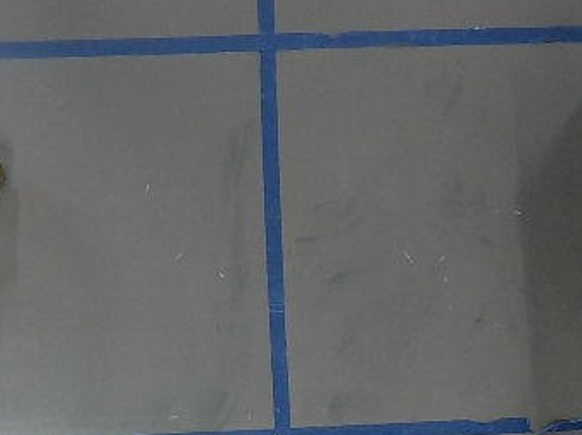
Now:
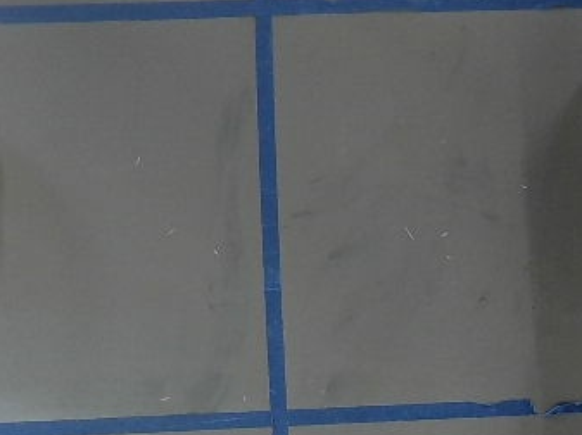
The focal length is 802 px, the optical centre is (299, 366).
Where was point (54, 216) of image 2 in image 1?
[66, 242]
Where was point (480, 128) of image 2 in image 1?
[476, 157]
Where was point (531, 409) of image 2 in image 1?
[527, 427]
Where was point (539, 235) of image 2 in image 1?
[534, 259]
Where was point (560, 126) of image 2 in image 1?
[552, 155]
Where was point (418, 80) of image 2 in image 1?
[416, 111]
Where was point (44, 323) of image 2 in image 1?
[56, 345]
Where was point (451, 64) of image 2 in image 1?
[448, 96]
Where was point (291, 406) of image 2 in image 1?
[294, 424]
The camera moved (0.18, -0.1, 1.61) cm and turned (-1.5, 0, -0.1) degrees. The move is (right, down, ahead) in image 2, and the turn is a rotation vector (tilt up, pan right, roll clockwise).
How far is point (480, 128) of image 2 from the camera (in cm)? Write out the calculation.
Same point in image 1: (476, 157)
Lens distortion: small
With the camera's turn undone = (476, 157) rotated by (1.5, 0, 0.1) degrees = (478, 135)
Shift in y = 135 - 128 = 7 px, too small to triangulate
Estimated depth: about 46.9 cm
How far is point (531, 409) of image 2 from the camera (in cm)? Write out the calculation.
Same point in image 1: (527, 427)
Lens distortion: small
With the camera's turn undone = (527, 427) rotated by (1.5, 0, 0.1) degrees = (527, 406)
Shift in x = 527 - 531 = -4 px, too small to triangulate
Estimated depth: about 48.3 cm
